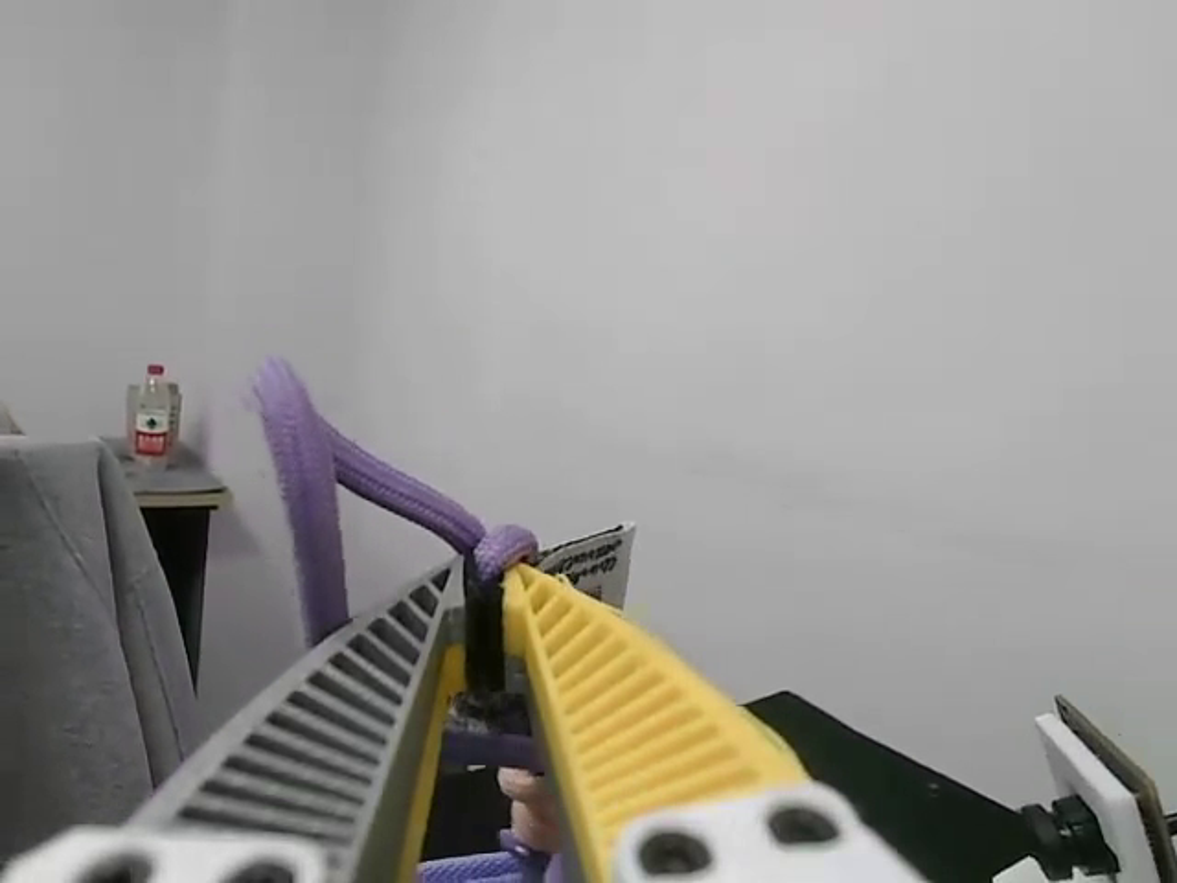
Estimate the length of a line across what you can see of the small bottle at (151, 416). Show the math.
Real span: about 22.6 cm
Edge pixels: (151, 365), (151, 468)
Apparent span = 468 - 365 = 103 px
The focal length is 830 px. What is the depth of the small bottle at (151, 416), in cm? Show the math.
Distance from the camera = focal length * real span / apparent span = 830 * 22.6 / 103 = 182.1 cm
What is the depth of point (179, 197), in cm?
179.9
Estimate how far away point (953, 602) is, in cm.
72.5
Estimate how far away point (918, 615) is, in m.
0.75
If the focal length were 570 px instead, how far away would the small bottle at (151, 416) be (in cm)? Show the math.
Distance from the camera = focal length * real span / apparent span = 570 * 22.6 / 103 = 125.1 cm
